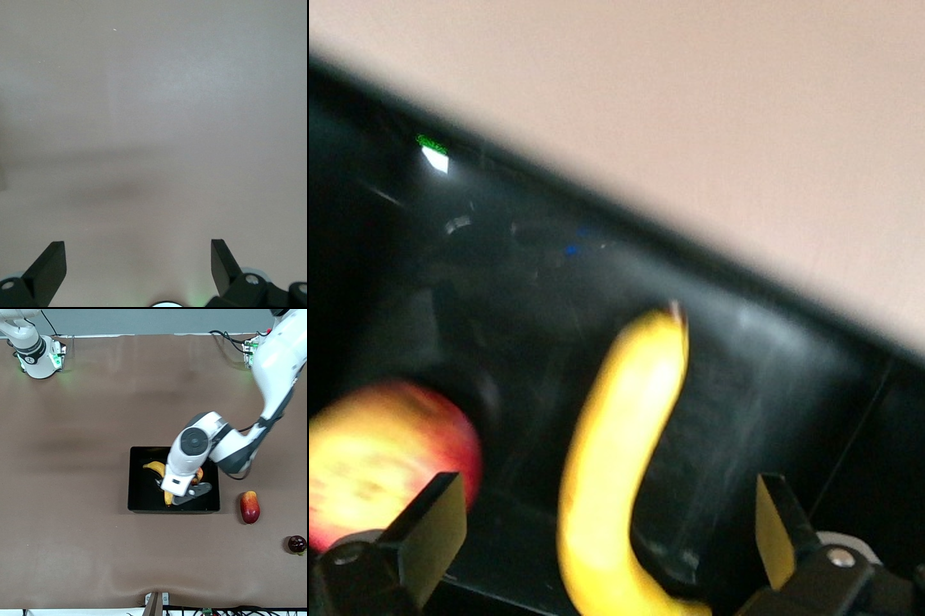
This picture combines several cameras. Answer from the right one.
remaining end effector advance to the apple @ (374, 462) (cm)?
3.9 cm
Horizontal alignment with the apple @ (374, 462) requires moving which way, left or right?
Left
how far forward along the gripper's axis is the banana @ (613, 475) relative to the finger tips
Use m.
0.070 m
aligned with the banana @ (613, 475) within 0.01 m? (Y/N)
N
